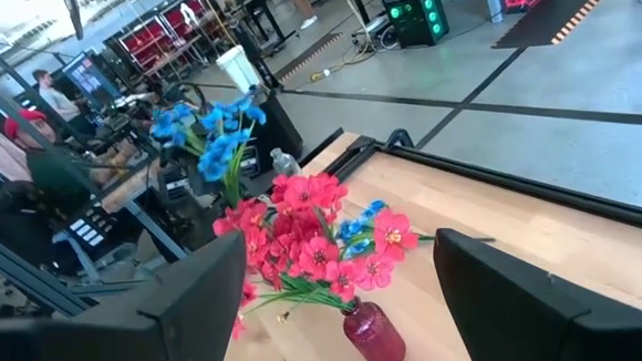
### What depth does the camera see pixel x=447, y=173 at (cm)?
Somewhere near 74.6 cm.

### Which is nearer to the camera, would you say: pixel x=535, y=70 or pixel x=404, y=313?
Pixel x=404, y=313 is closer to the camera.

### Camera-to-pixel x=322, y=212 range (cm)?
Looks like 36.5 cm.

